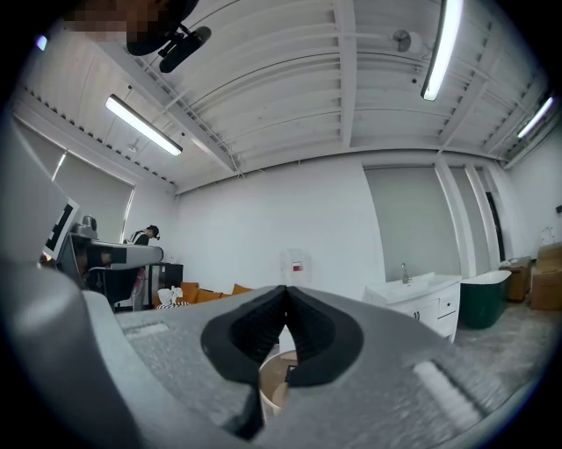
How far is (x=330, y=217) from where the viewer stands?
1745mm

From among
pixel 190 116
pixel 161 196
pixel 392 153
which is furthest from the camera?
pixel 161 196

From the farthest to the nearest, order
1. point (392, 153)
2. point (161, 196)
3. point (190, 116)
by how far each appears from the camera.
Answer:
1. point (161, 196)
2. point (392, 153)
3. point (190, 116)

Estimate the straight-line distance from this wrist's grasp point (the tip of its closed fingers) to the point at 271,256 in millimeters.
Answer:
1773

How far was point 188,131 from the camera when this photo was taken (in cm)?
131.8

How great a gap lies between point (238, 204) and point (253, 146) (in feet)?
3.29

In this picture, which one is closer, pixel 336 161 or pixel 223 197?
pixel 336 161

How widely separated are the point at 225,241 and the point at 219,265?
15.86 inches

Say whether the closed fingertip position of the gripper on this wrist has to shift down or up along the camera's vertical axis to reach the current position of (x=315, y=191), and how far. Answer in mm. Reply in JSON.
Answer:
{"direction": "up", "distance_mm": 467}

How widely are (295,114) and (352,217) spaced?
156.1 centimetres

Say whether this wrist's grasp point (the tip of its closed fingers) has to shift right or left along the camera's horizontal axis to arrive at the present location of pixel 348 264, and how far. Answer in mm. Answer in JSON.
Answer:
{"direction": "right", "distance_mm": 810}

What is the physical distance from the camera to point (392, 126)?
4.692ft

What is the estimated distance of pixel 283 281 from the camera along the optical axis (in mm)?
1448

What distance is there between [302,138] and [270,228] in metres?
1.45

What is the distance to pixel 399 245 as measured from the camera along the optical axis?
59.12 inches

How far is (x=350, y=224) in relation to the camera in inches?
64.72

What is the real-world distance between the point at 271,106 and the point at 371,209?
1863 mm

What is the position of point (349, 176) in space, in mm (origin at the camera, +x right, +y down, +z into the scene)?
(987, -648, 1839)

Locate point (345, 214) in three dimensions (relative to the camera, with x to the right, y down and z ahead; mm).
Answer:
(837, -68, 1702)

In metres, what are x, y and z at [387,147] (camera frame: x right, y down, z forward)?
(1.649, -1.140, 1.633)

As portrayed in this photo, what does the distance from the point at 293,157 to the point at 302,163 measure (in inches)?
8.01

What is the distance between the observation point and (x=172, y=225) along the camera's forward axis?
8.680 feet

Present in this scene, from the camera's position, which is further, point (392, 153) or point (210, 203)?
point (210, 203)

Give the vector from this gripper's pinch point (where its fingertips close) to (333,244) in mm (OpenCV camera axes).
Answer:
(645, 268, 1531)

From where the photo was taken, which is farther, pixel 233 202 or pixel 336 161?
pixel 233 202

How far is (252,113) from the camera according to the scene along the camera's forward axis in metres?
1.41

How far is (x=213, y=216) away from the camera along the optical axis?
2327 mm
